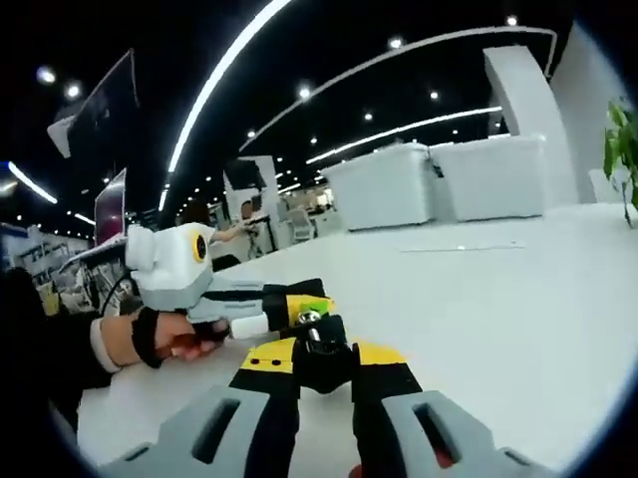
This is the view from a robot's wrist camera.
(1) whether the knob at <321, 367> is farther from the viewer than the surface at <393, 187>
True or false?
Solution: false
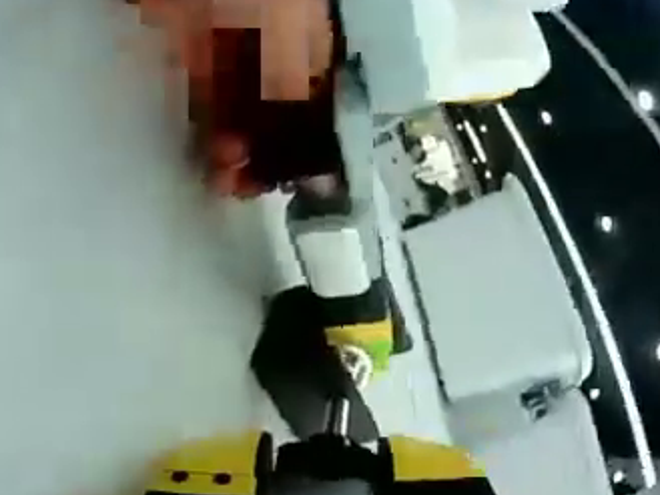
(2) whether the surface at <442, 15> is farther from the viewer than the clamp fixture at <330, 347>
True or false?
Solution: false
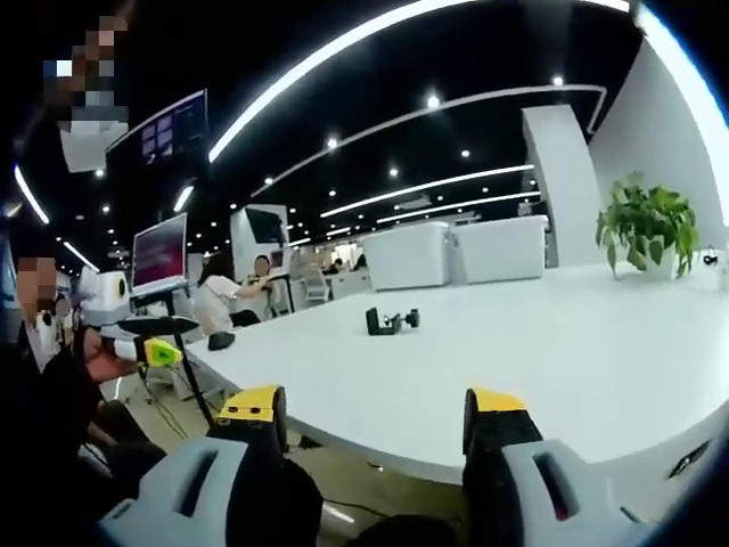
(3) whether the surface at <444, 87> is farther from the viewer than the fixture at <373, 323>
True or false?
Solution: true
